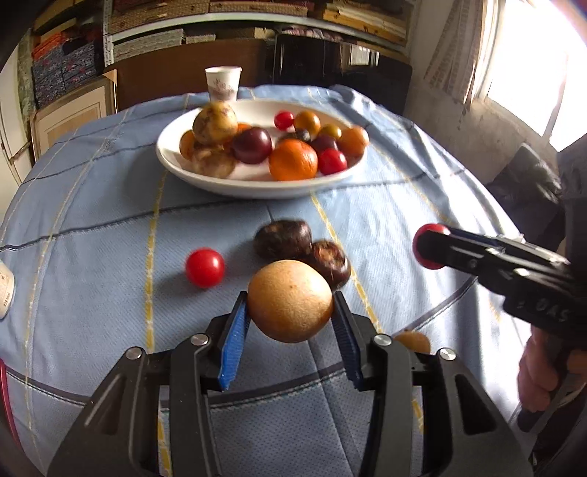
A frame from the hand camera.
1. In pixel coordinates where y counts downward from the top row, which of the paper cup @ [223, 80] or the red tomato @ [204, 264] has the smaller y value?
the paper cup
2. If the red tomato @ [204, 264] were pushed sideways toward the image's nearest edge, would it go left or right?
left
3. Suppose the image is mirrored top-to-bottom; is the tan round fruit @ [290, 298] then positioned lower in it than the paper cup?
no
